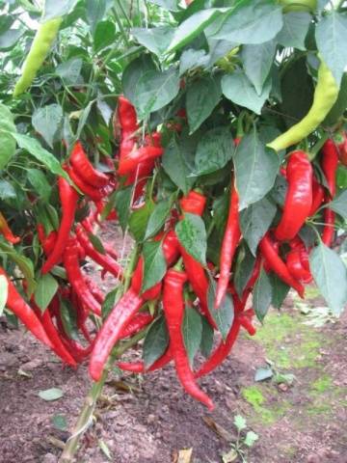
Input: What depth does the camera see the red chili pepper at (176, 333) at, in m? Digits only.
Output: 1.110
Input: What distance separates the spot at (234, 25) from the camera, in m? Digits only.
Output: 0.803
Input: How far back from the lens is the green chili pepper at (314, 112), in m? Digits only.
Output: 0.908
